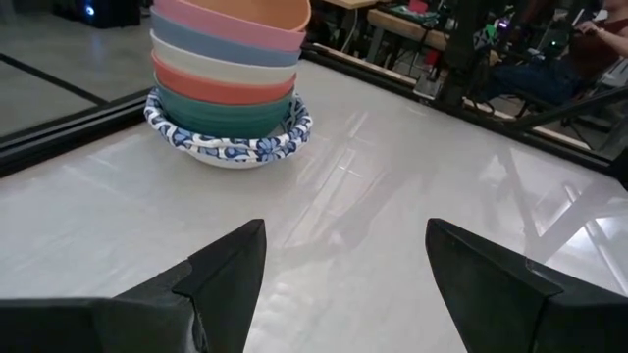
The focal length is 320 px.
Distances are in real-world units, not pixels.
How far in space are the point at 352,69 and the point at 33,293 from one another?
707 mm

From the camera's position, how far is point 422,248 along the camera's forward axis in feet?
1.14

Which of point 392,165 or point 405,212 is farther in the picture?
point 392,165

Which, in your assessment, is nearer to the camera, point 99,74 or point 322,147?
point 322,147

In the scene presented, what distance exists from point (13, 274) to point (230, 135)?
19.5 centimetres

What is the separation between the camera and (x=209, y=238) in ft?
0.94

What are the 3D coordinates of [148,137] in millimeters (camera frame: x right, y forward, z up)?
(-203, 382, 51)

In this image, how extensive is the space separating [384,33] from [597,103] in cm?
186.0

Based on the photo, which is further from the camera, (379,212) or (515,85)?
(515,85)

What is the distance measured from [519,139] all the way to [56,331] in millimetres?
822

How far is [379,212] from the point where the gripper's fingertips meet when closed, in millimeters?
276

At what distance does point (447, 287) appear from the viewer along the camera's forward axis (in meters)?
0.09

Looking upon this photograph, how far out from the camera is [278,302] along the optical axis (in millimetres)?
253

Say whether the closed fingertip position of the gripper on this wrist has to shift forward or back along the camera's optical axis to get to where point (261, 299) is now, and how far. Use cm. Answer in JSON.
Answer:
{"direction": "forward", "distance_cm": 14.2}

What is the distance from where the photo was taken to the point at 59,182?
29.1cm

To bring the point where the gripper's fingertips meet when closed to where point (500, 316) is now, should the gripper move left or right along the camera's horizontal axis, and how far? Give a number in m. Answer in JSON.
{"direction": "right", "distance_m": 0.031}

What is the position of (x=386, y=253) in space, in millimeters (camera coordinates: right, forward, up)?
(72, 327, -76)

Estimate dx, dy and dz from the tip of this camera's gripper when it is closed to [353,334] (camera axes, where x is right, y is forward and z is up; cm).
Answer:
(1.9, 13.7, -10.2)

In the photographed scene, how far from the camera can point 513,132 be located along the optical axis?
698 millimetres

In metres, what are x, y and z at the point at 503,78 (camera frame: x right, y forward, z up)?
(1.451, 2.436, 0.783)

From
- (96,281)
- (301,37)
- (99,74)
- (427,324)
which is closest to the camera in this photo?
(96,281)

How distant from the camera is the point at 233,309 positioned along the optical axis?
77 millimetres

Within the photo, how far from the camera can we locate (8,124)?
60.53 inches

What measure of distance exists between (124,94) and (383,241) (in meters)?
2.20

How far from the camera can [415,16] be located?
2272mm

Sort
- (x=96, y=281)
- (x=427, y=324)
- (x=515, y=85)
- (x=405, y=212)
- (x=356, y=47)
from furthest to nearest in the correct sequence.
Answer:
1. (x=356, y=47)
2. (x=515, y=85)
3. (x=405, y=212)
4. (x=427, y=324)
5. (x=96, y=281)

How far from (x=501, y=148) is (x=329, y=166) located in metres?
0.41
